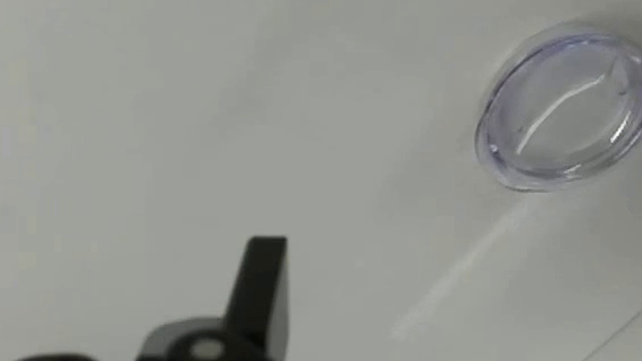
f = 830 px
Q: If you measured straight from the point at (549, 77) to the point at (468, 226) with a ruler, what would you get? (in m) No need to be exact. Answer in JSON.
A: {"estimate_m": 0.09}
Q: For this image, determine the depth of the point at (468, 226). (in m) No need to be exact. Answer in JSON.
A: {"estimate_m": 0.40}
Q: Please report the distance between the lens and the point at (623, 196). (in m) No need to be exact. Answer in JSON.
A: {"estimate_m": 0.40}
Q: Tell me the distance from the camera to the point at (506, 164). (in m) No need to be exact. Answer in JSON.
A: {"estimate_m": 0.37}
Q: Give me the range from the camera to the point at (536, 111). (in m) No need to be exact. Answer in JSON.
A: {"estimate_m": 0.36}
